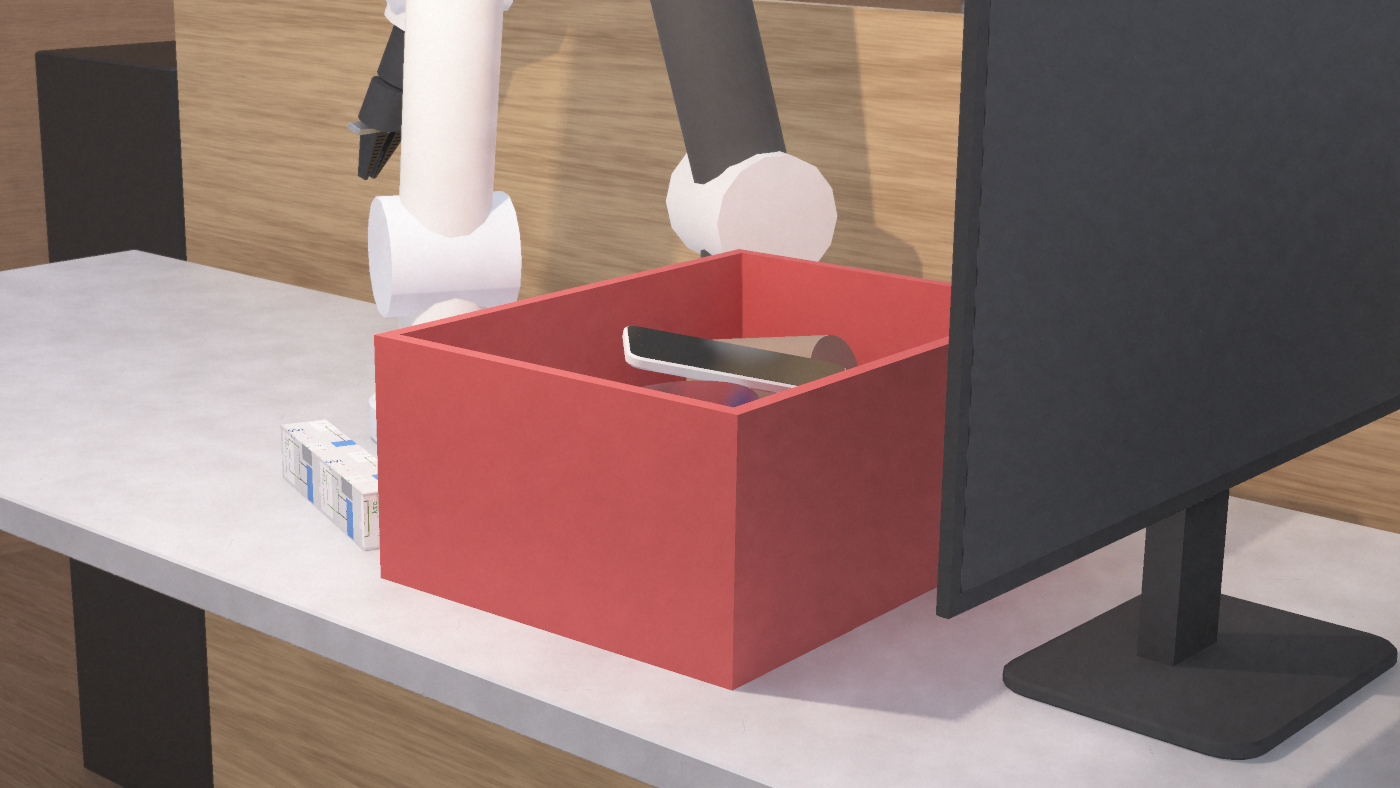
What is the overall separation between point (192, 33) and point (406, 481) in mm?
1286

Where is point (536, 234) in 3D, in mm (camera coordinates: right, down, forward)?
(-172, -168, 2163)

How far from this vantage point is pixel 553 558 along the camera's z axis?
129.2 centimetres

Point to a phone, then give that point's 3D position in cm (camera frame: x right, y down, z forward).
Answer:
(720, 361), at (1.4, -2.2, 139.8)

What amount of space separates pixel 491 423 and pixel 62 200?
5.980 feet

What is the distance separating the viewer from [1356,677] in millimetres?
1229

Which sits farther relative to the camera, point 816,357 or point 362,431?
point 362,431

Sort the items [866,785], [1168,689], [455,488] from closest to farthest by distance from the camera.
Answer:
[866,785], [1168,689], [455,488]

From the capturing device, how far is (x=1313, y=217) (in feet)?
4.11

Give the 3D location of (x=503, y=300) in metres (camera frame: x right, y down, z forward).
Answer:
(-0.162, -0.077, 1.690)

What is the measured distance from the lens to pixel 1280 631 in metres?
1.30

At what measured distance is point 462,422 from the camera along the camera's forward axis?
4.328 feet

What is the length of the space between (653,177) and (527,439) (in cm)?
79.6

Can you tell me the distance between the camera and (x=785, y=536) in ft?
4.06

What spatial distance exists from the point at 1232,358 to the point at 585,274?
1.02 meters

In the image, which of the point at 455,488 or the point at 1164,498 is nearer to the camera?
the point at 1164,498

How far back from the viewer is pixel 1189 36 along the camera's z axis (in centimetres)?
109.4

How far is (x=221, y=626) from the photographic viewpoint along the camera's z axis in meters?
2.67
